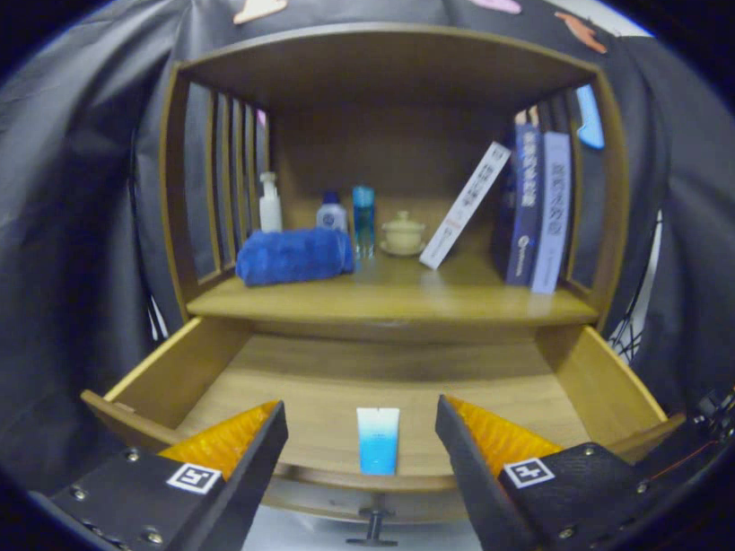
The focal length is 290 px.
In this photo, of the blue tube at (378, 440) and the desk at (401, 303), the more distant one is the desk.
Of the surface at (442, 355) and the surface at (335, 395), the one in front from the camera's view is the surface at (335, 395).
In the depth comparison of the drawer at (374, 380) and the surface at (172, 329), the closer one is the drawer at (374, 380).
